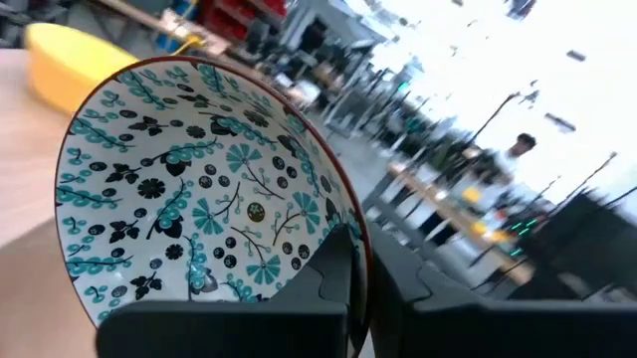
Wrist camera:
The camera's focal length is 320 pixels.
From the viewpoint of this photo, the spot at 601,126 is 254 centimeters away.
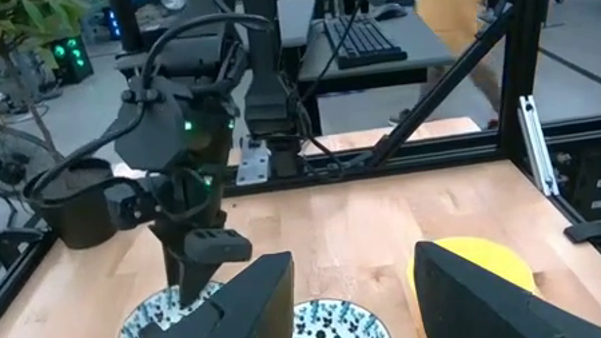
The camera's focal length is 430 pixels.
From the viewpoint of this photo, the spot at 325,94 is 105 centimeters away.
